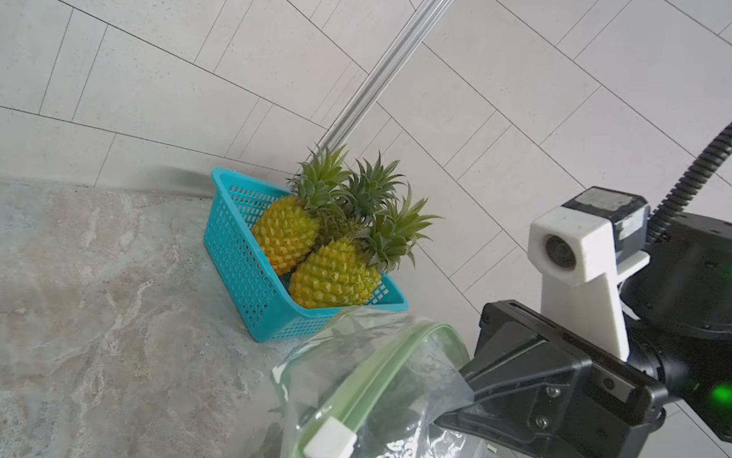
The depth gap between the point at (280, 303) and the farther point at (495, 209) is 32.1 centimeters.
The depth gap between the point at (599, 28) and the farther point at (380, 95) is 12.2 centimeters.
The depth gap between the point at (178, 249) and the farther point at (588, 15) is 22.5 centimeters.
